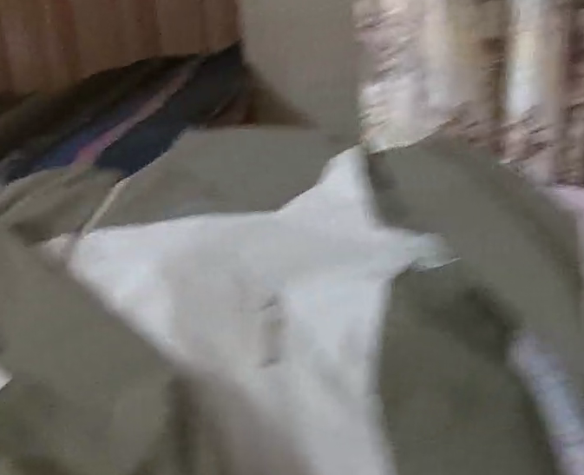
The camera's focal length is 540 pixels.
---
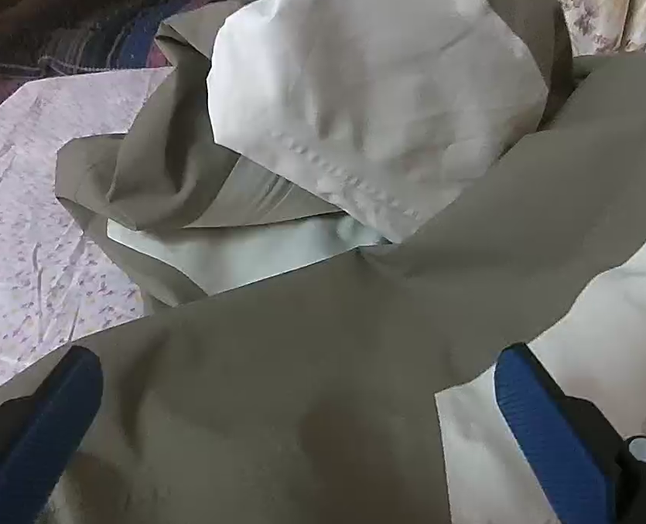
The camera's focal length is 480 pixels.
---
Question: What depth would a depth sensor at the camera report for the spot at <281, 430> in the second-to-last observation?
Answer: 23.4 centimetres.

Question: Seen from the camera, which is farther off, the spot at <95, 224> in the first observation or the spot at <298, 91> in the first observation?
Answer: The spot at <298, 91> in the first observation.

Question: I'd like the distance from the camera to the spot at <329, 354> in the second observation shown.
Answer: 19.8 centimetres.

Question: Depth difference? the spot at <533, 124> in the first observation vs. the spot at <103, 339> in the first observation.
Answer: 17.4 centimetres.

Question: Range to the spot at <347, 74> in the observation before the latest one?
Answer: 250.7 centimetres.

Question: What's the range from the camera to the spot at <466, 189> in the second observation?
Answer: 22.8 centimetres.

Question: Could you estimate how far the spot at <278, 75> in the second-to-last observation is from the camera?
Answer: 254.4 centimetres.

